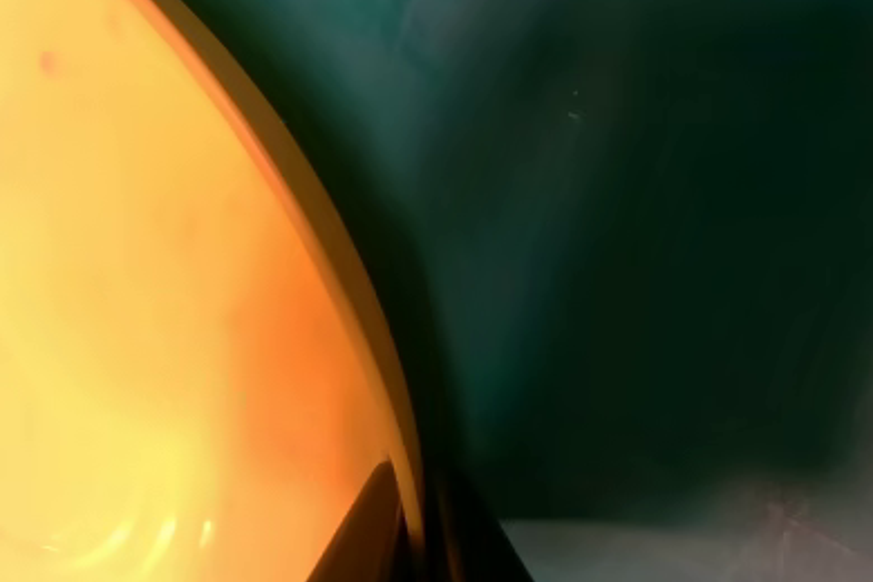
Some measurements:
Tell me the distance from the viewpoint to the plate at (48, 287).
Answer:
11.0 centimetres
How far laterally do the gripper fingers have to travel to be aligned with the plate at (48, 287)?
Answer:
5.7 centimetres left
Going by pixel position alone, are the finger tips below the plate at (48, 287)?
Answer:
yes
